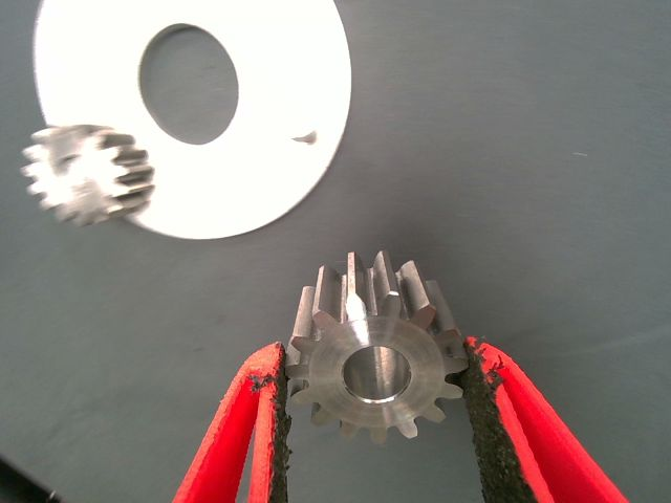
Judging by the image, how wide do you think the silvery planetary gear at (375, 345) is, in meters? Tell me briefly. The true width of the silvery planetary gear at (375, 345) is 0.039 meters.
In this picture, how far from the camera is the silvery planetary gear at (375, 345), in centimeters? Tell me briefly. The silvery planetary gear at (375, 345) has a depth from the camera of 8.6 centimeters.
